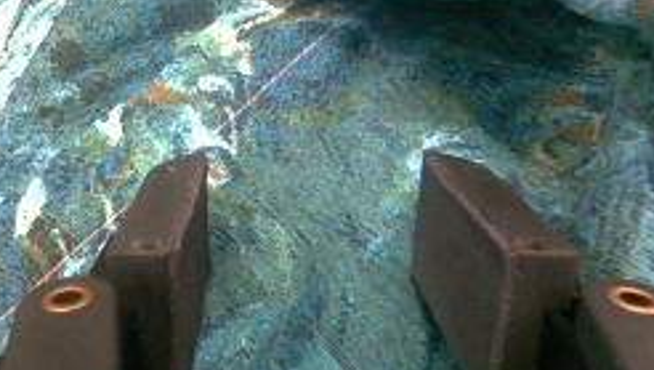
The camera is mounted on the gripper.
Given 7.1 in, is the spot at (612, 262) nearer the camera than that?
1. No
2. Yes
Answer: 2
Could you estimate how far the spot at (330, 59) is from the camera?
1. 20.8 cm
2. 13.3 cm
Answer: 2
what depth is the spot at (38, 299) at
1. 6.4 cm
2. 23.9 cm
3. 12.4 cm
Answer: 1
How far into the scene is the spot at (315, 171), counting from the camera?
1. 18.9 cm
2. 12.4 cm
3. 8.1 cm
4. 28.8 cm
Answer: 2
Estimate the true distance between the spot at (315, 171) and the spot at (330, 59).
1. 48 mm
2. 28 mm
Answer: 2
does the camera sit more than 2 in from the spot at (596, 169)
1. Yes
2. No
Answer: 1
